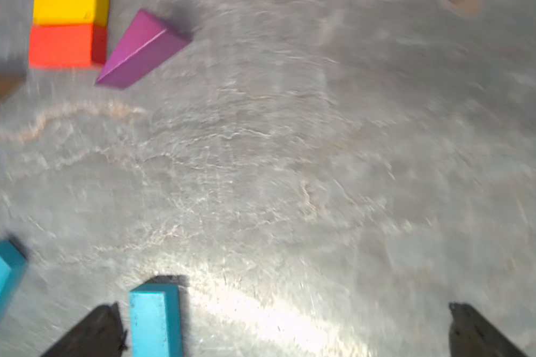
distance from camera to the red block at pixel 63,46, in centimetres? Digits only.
26.5
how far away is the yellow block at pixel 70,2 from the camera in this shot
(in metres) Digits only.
0.266
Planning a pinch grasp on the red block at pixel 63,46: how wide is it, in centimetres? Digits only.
2.9
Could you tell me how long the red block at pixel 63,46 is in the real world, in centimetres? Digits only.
6.1
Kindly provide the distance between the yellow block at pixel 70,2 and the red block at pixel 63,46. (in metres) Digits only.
0.031
